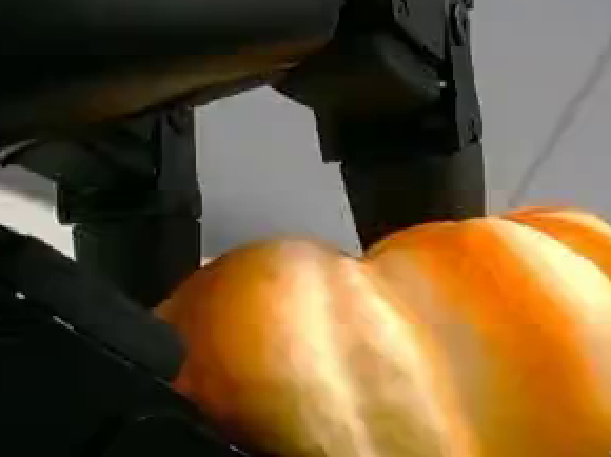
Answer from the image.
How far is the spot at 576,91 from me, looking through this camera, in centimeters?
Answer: 42.4cm
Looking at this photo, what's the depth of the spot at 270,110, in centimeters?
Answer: 41.6cm
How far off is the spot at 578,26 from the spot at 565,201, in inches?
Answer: 3.8in
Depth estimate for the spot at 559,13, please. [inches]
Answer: 16.0in
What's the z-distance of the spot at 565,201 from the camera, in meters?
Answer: 0.452m
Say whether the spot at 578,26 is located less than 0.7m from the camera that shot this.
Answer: Yes
